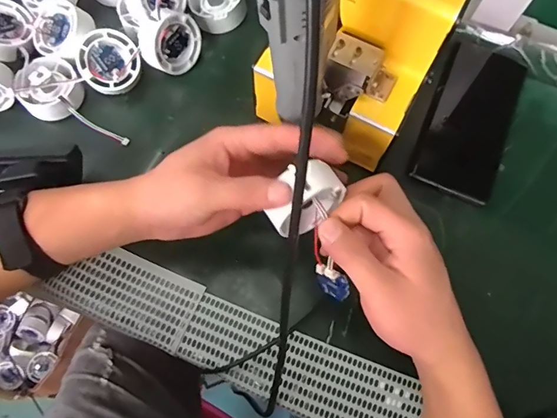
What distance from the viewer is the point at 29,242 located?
0.312m

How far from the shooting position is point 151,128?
41.8cm

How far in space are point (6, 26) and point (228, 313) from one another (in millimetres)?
339

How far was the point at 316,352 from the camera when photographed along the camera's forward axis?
351 mm

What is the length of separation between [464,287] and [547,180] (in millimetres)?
135

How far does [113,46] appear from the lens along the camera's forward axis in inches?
16.08

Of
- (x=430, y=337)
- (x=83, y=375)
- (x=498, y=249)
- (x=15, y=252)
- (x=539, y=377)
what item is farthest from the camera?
(x=83, y=375)

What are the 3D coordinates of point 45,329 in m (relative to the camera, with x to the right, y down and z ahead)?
(-0.456, 0.235, 0.871)

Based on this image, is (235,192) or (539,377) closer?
(235,192)

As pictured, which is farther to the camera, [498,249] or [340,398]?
[498,249]

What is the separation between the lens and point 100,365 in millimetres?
539

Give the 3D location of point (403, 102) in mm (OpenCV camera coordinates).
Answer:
(96, -82, 341)

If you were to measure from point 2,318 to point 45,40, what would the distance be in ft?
2.165

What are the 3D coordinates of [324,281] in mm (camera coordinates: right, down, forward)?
(32, 51, 317)

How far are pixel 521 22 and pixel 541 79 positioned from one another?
6.8cm

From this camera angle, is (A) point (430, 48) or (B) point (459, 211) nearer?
(A) point (430, 48)

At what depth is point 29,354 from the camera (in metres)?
0.849

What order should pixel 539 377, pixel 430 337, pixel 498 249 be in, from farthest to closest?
1. pixel 498 249
2. pixel 539 377
3. pixel 430 337

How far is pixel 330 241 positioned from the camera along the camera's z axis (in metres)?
0.287

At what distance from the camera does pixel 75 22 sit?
41.1cm

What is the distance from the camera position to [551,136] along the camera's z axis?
423mm

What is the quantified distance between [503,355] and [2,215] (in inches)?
15.30

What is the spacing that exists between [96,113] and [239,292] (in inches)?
8.69
